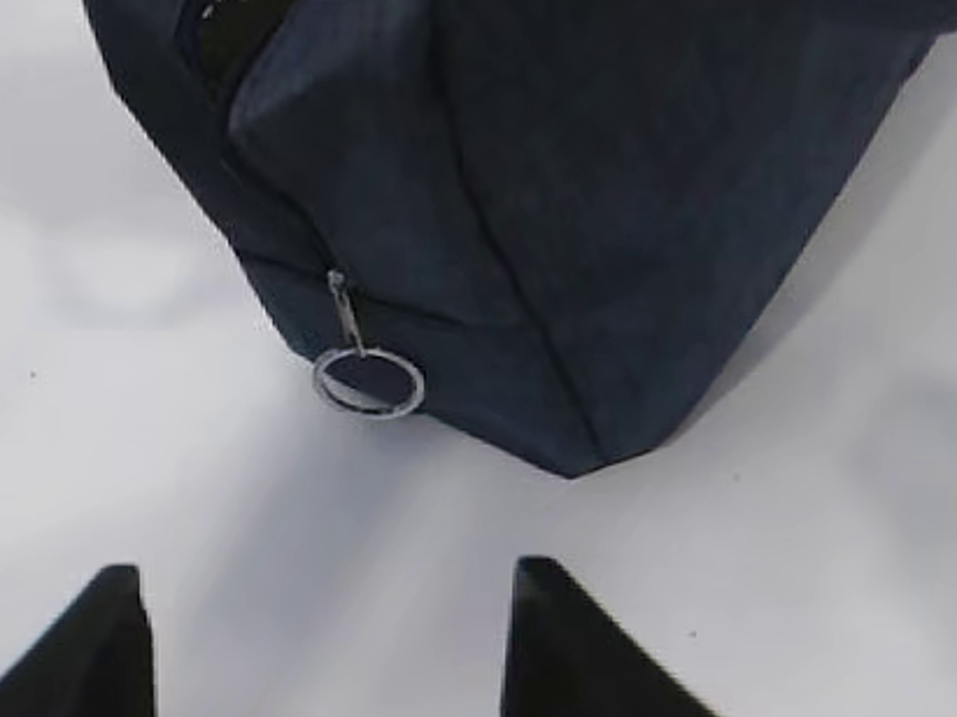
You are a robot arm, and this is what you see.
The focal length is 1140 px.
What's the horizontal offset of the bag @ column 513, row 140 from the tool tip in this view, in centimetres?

Right by 3.8 cm.

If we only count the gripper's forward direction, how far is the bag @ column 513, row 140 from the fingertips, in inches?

4.3 in.

